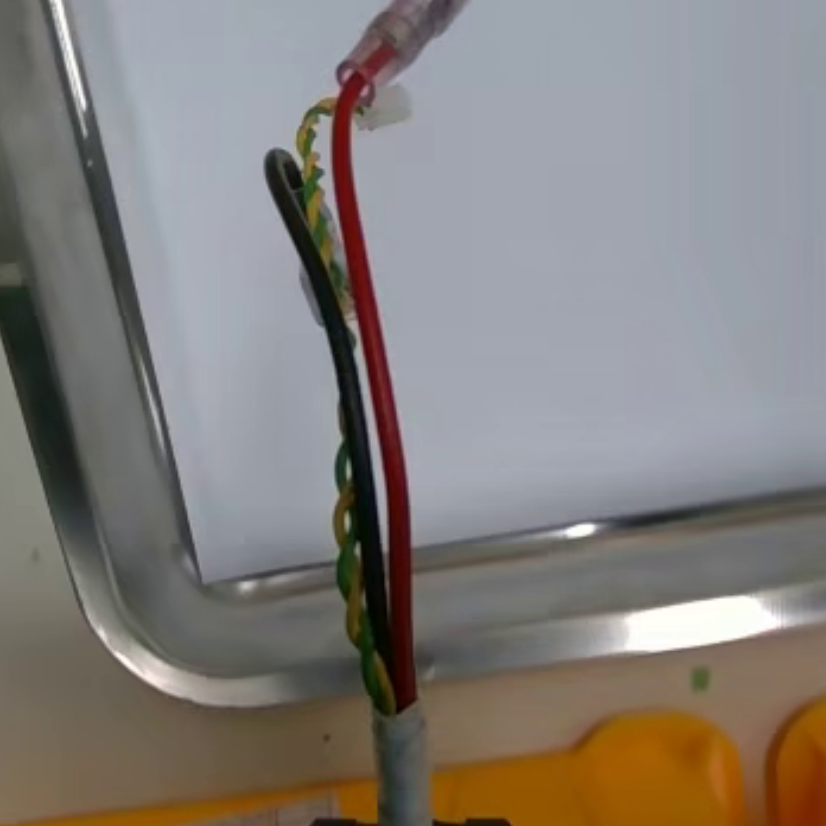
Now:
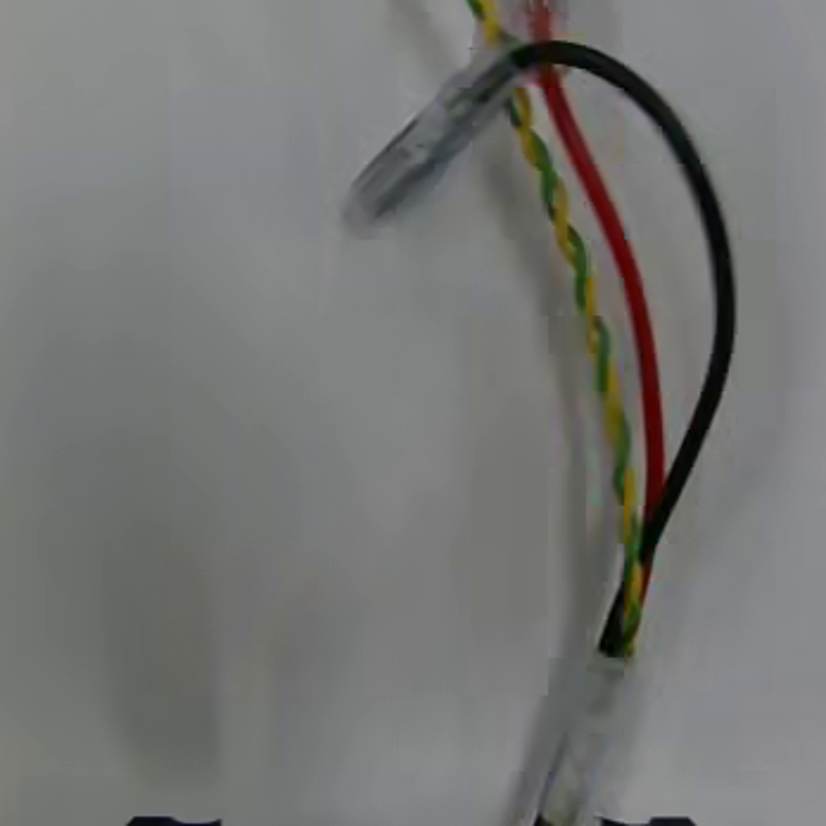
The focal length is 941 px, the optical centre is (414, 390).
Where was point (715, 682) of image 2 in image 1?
[516, 190]
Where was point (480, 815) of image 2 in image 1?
[422, 287]
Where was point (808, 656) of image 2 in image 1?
[557, 166]
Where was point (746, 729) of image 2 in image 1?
[538, 212]
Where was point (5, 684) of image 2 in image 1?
[185, 270]
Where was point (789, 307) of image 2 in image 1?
out of view
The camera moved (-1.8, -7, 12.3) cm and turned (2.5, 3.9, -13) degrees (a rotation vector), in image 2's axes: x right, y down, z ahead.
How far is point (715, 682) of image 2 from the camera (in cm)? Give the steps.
In image 1: (516, 190)
Lens distortion: small
Corrected for the turn = (516, 190) rotated by (-2.5, -3.9, 13) degrees = (489, 254)
Shift in y = 254 - 682 = -428 px
Pixels from centre = 254 - 390 = -136 px
Depth = (focal length · move down - pixels from centre · move ahead) / shift = (941 · (-7) - (-136) · 12.3) / (-428) = (-6587 - (-1672.8)) / (-428) = -4914.2 / (-428) = 11.5 cm
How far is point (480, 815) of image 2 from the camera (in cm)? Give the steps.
In image 1: (422, 287)
Lens distortion: small
Corrected for the turn = (422, 287) rotated by (-2.5, -3.9, 13) degrees = (377, 325)
Shift in y = 325 - 815 = -490 px
Pixels from centre = 325 - 390 = -65 px
Depth = (focal length · move down - pixels from centre · move ahead) / shift = (941 · (-7) - (-65) · 12.3) / (-490) = (-6587 - (-799.5)) / (-490) = -5787.5 / (-490) = 11.8 cm
